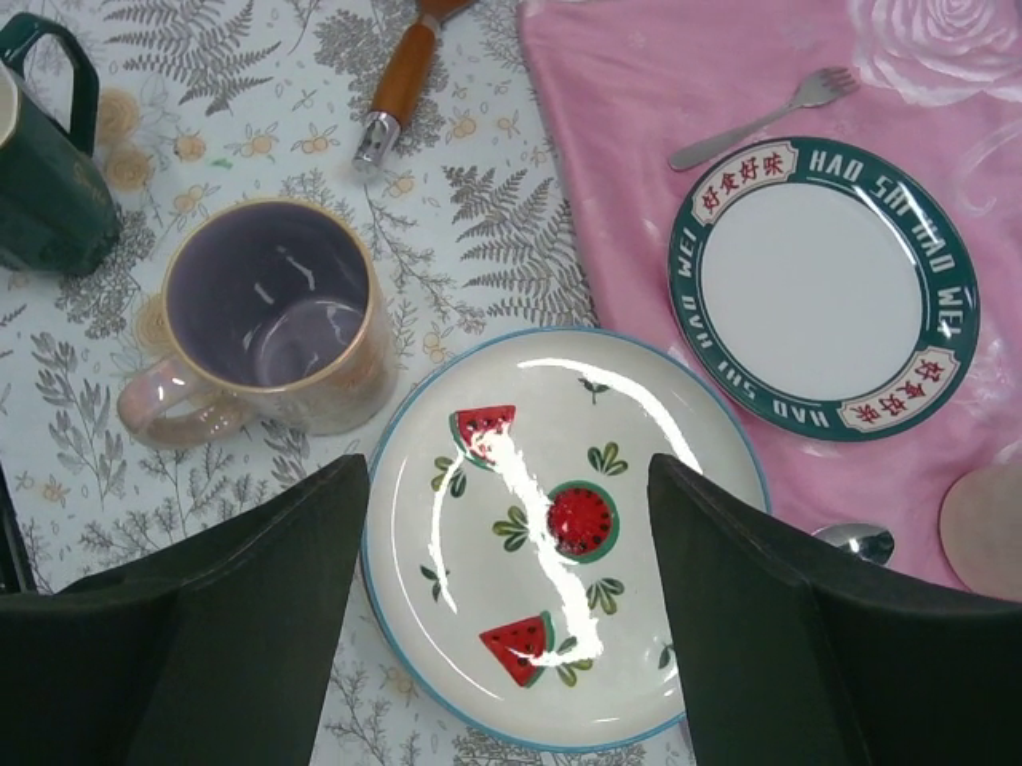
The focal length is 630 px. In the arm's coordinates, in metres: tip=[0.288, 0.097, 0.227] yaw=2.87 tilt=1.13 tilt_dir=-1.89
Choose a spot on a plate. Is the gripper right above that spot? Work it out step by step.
Plate: at (508, 557)
Going straight down, the gripper lands at: (471, 513)
Gap right in the picture: about 0.019 m
Gap up in the picture: about -0.022 m
Picture right, in the arm's axes = (cos(yaw), sin(yaw)) = (cos(2.87), sin(2.87)) = (-0.963, 0.268)
Picture up, in the arm's axes = (-sin(yaw), cos(yaw)) = (-0.268, -0.963)
Move = gap right * picture right + gap up * picture up = 0.019 * (-0.963, 0.268) + (-0.022) * (-0.268, -0.963) = (-0.012, 0.026) m
Goal = tip + move = (0.288, 0.097) + (-0.012, 0.026) = (0.276, 0.123) m
Length of the move = sqrt((-0.012)^2 + 0.026^2) = 0.029 m
Lined up (within 0.02 m)? 0.029 >= 0.02, so no
